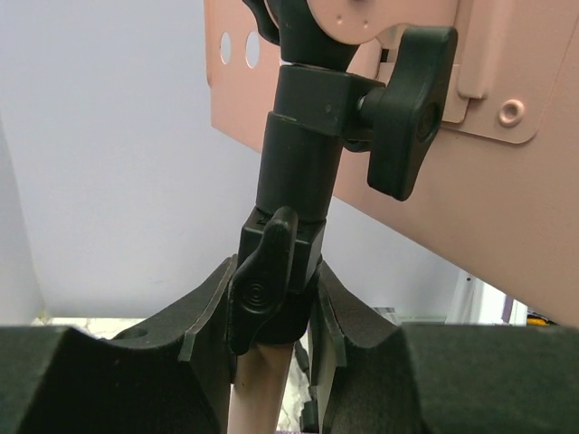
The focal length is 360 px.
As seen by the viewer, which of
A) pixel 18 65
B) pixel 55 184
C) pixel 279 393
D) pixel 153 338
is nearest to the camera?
pixel 153 338

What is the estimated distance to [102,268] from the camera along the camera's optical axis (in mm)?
782

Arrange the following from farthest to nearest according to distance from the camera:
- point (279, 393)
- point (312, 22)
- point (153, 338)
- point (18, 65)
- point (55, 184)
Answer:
point (55, 184), point (18, 65), point (279, 393), point (312, 22), point (153, 338)

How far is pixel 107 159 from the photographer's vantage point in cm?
69.0

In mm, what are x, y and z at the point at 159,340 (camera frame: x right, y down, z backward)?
(-24, 22, -65)

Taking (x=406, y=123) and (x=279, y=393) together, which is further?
(x=279, y=393)

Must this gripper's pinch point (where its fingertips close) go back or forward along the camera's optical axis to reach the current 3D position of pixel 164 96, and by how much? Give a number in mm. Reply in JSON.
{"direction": "forward", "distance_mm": 506}

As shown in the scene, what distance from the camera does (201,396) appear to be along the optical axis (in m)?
0.069

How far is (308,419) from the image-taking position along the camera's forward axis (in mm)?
562

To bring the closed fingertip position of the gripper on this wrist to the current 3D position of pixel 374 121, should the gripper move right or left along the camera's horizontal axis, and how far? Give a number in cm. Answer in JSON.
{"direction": "right", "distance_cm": 2.7}

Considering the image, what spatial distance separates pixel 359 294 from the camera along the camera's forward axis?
0.885 meters

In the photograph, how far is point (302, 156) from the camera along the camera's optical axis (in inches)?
3.90

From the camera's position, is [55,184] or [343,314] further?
[55,184]

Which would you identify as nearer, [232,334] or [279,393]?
[232,334]

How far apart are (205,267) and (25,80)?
1.593 feet

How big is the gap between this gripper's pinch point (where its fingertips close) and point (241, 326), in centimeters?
4.9

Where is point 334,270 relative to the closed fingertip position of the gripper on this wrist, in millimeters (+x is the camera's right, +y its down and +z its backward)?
(106, 99, -699)

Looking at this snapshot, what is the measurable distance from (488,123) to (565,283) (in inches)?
1.96

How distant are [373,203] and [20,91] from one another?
74.1 cm

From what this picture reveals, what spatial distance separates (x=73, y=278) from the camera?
78.5 centimetres

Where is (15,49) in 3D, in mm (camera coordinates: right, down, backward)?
(-473, -294, -600)

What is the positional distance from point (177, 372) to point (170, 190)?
71.7cm

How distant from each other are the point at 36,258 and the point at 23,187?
0.161m

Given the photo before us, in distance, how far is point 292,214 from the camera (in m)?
0.095

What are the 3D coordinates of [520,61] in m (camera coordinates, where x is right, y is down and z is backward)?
(0.062, -0.044, -0.095)

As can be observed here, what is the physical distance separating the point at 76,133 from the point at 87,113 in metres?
0.045

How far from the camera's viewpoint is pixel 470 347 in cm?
3.3
